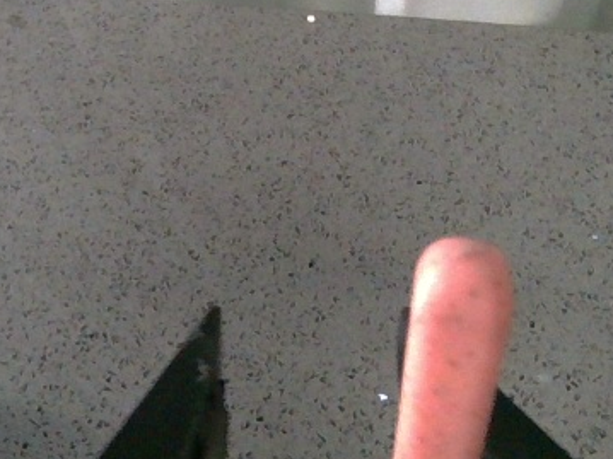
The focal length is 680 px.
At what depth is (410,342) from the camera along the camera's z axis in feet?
0.187

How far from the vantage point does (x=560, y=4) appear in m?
0.341

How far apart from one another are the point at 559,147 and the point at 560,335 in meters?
0.087

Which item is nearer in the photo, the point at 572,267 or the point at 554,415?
the point at 554,415

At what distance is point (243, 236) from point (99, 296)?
0.220ft

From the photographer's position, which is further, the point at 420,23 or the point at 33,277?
the point at 420,23

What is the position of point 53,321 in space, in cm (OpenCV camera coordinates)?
(-10.8, 3.9, 28.5)

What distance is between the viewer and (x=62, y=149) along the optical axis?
32.9 cm

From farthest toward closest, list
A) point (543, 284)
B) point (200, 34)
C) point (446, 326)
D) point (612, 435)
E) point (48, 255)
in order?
point (200, 34) > point (48, 255) > point (543, 284) > point (612, 435) > point (446, 326)

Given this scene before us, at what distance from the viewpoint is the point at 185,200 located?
1.014 ft

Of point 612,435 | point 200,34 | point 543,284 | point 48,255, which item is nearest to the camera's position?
point 612,435

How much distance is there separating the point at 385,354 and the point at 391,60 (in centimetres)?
15.0

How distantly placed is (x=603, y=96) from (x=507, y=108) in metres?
0.043

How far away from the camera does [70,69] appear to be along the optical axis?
356 mm

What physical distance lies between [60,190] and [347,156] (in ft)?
0.451

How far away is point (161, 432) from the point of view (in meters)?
0.073

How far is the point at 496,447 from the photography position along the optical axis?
0.074m

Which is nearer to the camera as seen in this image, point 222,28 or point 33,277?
point 33,277

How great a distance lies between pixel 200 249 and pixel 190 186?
3.4cm

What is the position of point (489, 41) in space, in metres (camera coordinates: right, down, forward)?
(0.090, -0.094, 0.341)

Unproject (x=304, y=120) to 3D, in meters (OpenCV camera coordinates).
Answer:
(-0.001, -0.053, 0.326)

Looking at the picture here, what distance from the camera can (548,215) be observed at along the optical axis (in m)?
0.293

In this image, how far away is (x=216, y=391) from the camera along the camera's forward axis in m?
0.084
